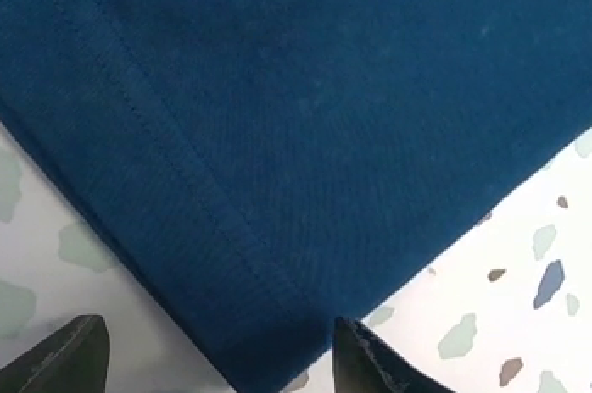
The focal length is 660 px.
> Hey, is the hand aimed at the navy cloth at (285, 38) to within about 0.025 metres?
No
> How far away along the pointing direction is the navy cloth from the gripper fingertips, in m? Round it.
0.05 metres
